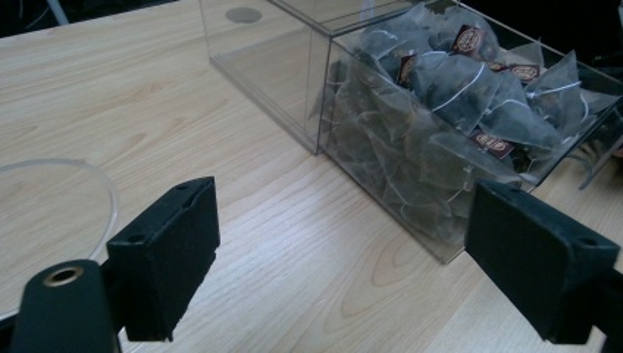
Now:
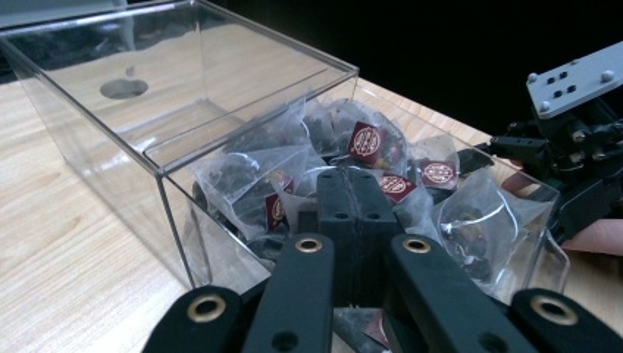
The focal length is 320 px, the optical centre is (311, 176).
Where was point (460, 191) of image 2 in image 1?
[542, 76]
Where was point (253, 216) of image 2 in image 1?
[390, 71]
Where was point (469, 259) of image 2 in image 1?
[545, 117]
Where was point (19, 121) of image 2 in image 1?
[173, 32]
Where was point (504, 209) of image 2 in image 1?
[577, 91]
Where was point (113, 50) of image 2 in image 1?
out of view
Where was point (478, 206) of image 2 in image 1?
[555, 85]
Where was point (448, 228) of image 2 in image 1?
[531, 95]
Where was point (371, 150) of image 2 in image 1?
[471, 47]
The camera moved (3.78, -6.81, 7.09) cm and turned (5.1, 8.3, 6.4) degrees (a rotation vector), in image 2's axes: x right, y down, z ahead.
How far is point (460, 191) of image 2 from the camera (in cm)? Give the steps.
Same point in image 1: (542, 76)
Lens distortion: small
Without the rotation = (542, 76) rotated by (-5.1, -8.3, -6.4) degrees = (464, 93)
Disparity in y = 93 - 191 = -98 px
Pixels from centre = 93 - 176 = -83 px
Depth = (focal length * move down - pixels from centre * move ahead) / disparity = (320 * (-6.81) - (-83) * 7.09) / (-98) = (-2179.2 - (-588.47)) / (-98) = -1590.73 / (-98) = 16.2 cm
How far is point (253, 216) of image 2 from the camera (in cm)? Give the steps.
Same point in image 1: (390, 71)
Lens distortion: small
Without the rotation = (390, 71) rotated by (-5.1, -8.3, -6.4) degrees = (331, 98)
Disparity in y = 98 - 216 = -118 px
Pixels from centre = 98 - 176 = -78 px
Depth = (focal length * move down - pixels from centre * move ahead) / disparity = (320 * (-6.81) - (-78) * 7.09) / (-118) = (-2179.2 - (-553.02)) / (-118) = -1626.18 / (-118) = 13.8 cm
